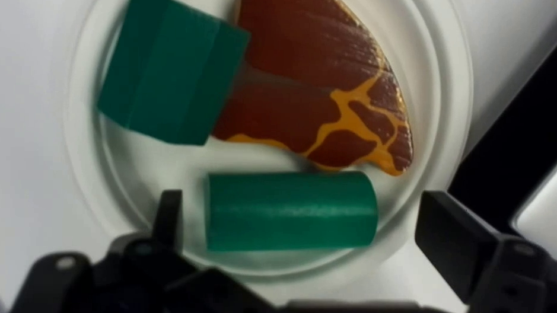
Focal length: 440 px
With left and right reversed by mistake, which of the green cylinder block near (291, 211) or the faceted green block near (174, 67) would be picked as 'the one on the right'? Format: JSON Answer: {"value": "the faceted green block"}
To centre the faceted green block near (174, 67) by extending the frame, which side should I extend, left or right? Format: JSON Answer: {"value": "left"}
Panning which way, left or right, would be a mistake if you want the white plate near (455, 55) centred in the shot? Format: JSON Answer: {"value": "left"}
